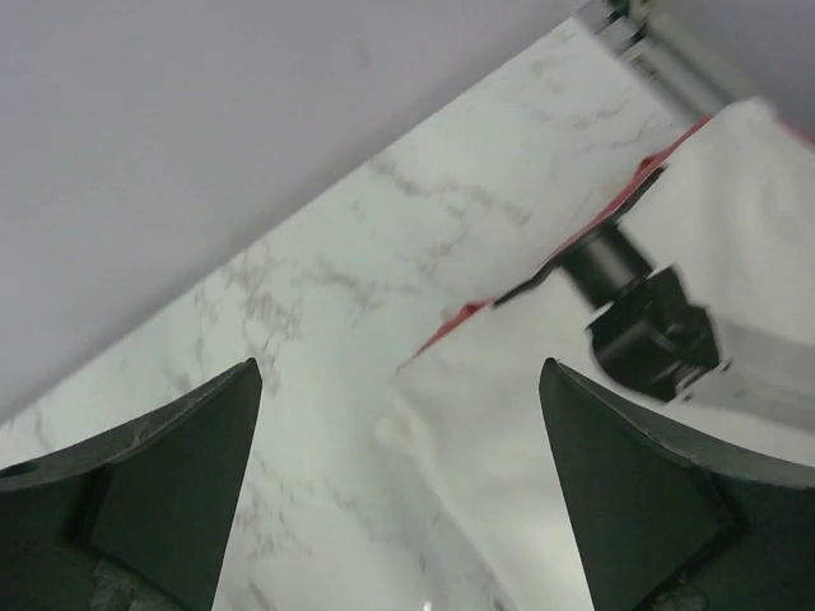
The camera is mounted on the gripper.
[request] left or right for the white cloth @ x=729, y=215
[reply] Right
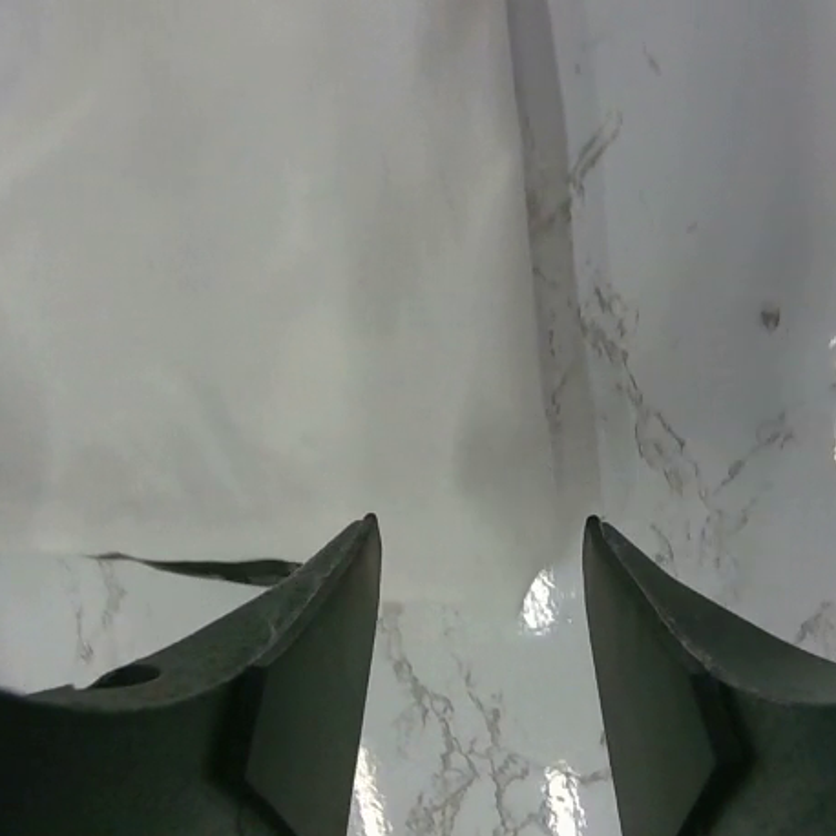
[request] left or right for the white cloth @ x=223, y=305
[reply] Left
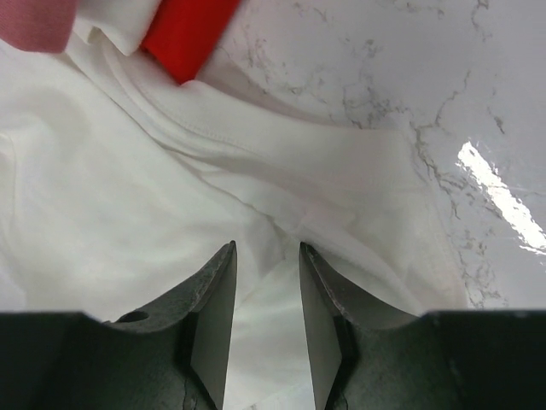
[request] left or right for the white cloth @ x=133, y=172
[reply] Left
